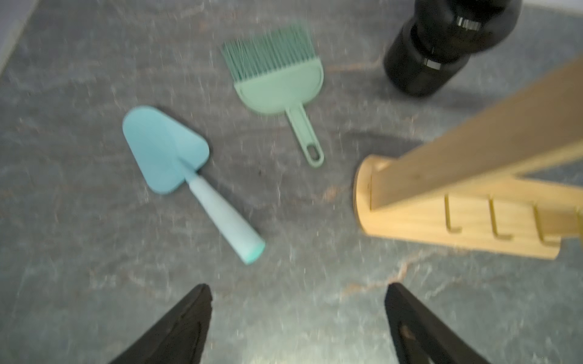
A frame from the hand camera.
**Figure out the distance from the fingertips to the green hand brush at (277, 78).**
That's about 248 millimetres.

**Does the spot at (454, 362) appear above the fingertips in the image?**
No.

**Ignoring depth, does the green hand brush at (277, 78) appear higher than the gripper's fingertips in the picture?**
Yes.

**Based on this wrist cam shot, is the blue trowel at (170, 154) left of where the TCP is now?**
Yes

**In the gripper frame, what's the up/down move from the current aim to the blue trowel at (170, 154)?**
Nudge it 7 millimetres up.

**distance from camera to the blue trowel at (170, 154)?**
Roughly 231 millimetres.

